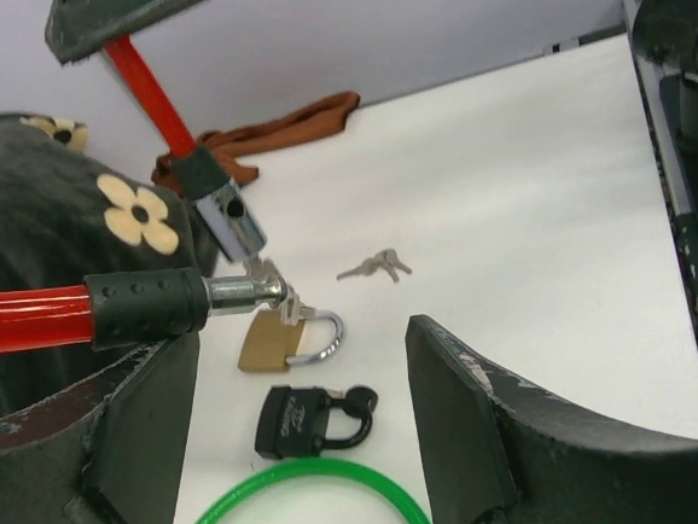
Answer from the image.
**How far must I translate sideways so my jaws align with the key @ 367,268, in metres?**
right by 0.060

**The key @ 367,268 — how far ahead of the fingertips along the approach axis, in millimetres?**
237

